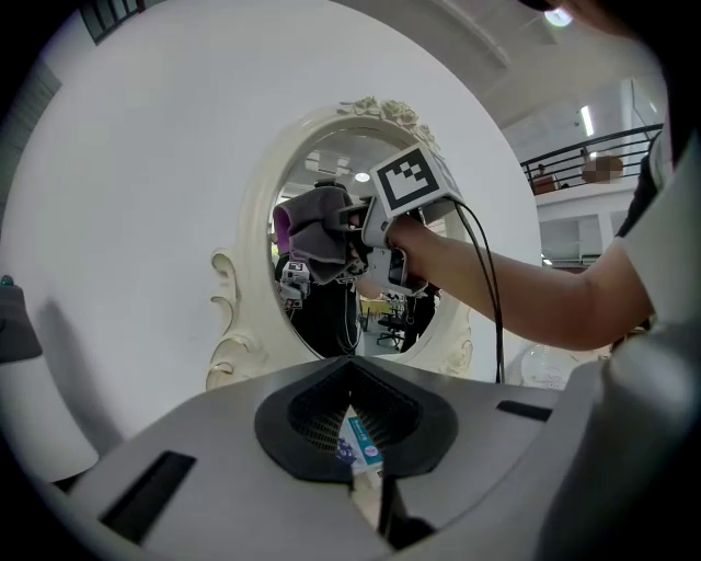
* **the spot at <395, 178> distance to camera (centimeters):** 15
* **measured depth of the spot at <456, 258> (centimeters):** 17
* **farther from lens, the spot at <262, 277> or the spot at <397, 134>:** spot at <397, 134>
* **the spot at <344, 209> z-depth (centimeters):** 22
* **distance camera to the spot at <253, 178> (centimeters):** 21
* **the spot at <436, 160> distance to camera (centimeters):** 13
